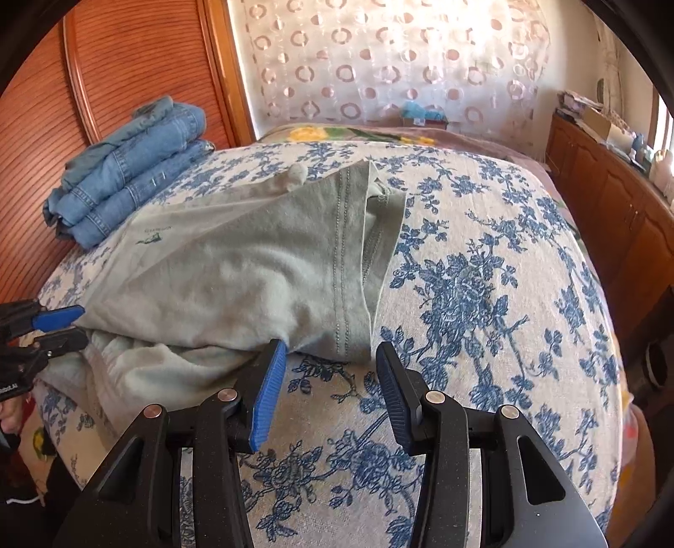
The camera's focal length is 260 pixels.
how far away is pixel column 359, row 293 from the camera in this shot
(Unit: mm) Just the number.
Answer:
142
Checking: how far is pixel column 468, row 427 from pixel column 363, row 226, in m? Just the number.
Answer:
0.119
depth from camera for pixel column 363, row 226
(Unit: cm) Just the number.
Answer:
15.0
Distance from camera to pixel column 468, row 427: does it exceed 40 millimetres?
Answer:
yes
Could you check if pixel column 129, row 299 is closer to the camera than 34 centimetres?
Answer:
yes
